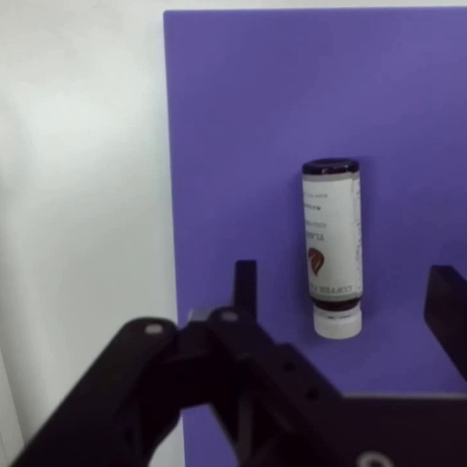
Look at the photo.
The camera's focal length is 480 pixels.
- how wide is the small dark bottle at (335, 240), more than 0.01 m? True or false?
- True
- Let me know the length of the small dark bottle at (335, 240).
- Best guess, 0.084 m.
